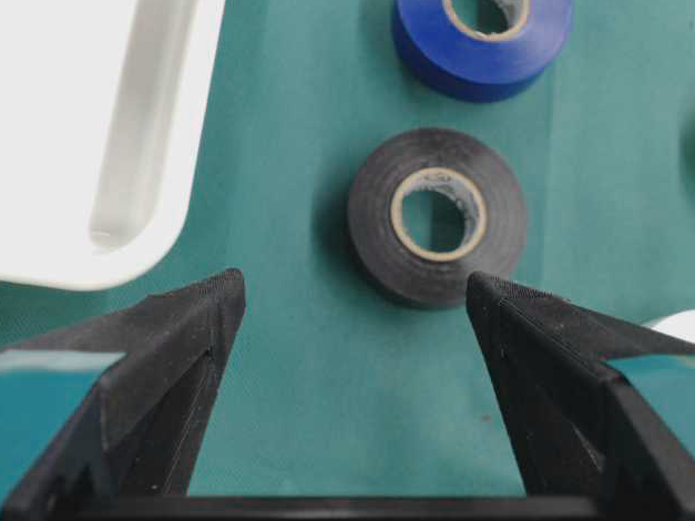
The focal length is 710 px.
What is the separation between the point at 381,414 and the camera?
10.56 inches

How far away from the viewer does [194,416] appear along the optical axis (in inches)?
5.26

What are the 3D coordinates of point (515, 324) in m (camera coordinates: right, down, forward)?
(0.031, 0.012, 0.132)

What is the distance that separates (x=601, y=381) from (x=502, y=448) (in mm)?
186

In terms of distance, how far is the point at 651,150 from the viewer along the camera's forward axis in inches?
12.27

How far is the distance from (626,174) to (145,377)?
0.259m

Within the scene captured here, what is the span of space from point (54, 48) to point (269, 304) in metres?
0.135

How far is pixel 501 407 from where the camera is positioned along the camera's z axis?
0.474ft

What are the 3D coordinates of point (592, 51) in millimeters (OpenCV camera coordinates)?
(111, -94, 319)

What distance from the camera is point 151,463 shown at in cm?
12.4

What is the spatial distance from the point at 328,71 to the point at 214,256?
93 millimetres

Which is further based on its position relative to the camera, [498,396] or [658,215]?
[658,215]

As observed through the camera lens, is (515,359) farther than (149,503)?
Yes

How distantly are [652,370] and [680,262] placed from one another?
0.229 m

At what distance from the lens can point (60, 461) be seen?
3.41 inches

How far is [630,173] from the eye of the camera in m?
0.308

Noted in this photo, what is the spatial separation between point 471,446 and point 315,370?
66mm

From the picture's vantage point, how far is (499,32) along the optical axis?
1.030ft

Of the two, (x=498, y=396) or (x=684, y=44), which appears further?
(x=684, y=44)

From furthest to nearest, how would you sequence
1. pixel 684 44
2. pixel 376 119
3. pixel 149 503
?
pixel 684 44, pixel 376 119, pixel 149 503

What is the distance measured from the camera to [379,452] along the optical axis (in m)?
0.265

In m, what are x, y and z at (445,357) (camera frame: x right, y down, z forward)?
(0.038, 0.038, 0.277)

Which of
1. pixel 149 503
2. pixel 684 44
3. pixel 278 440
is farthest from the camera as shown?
pixel 684 44
